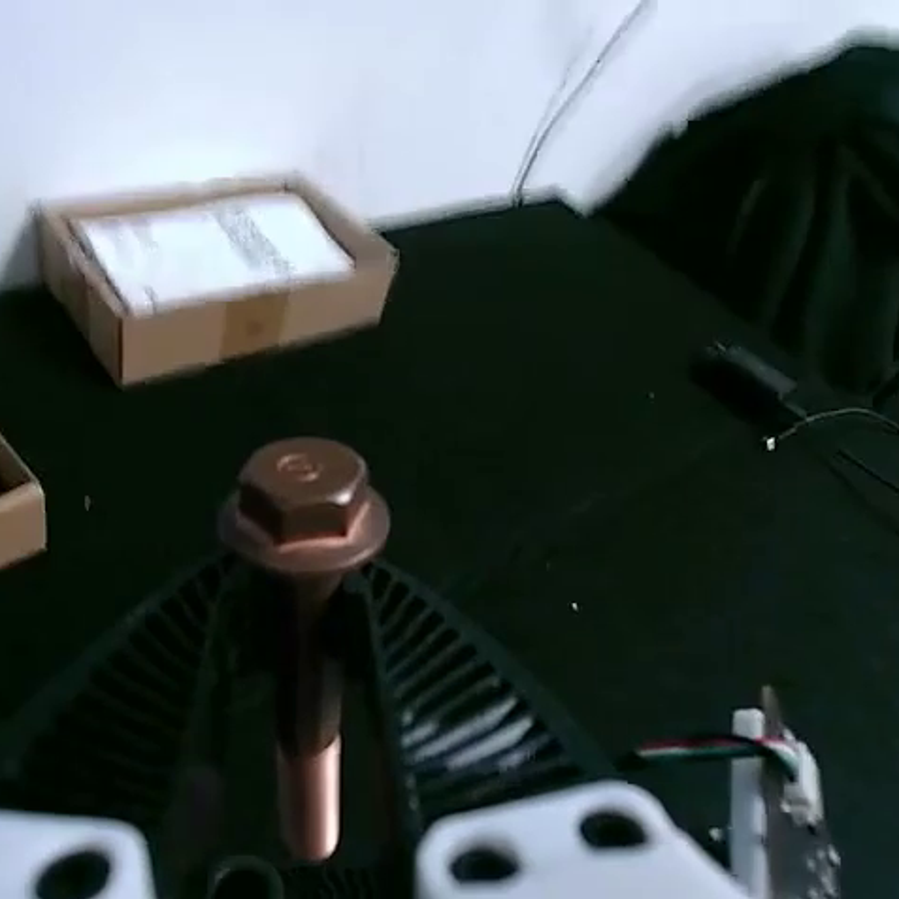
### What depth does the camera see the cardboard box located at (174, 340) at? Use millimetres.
About 436 millimetres

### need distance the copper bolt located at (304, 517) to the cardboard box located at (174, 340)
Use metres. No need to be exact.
About 0.34 metres

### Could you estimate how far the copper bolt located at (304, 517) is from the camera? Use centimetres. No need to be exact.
About 11 centimetres

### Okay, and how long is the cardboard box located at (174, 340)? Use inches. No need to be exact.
About 7 inches

